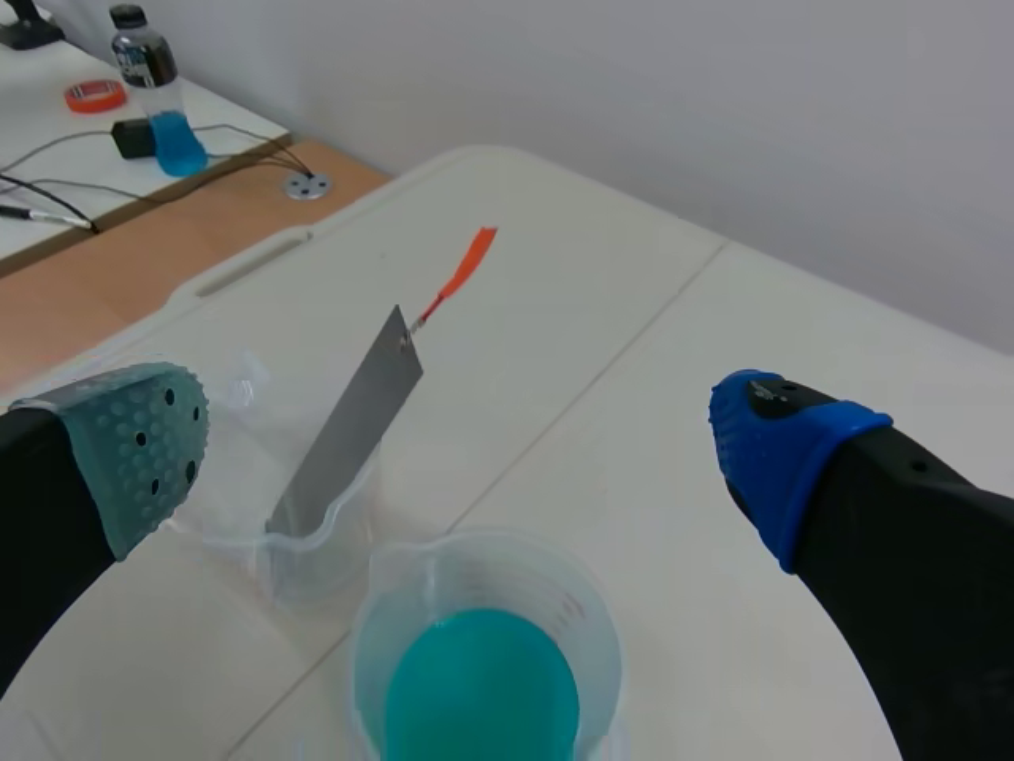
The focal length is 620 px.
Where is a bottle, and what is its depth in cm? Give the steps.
Pixel: (143, 51)
Edge pixels: (134, 96), (178, 81)
Apparent span = √((178 − 134)² + (96 − 81)²) = 46 px
True span ≈ 6.3 cm
Depth = focal length × true span / apparent span = 620 × 6.3 / 46 = 84.9 cm
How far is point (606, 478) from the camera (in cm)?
36.6
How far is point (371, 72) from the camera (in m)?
0.860
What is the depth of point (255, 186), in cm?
93.0
